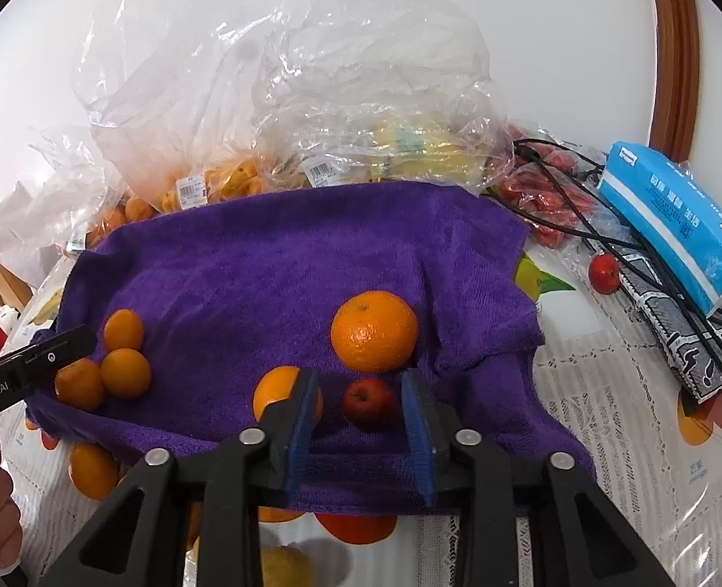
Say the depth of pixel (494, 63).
Around 294 mm.
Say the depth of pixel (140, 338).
Around 179 mm.
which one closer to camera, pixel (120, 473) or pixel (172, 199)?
Pixel (120, 473).
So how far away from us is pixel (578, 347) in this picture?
Around 152 mm.
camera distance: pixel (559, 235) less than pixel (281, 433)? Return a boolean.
False
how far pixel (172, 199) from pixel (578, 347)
Around 422 mm.
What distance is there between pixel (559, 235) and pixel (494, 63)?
Around 256 mm.
